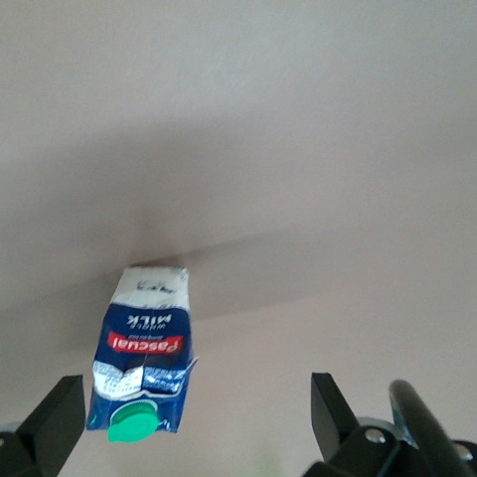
- Could you tell me whether the green cap would fit into a gap 6 cm wide? Yes or no?
- Yes
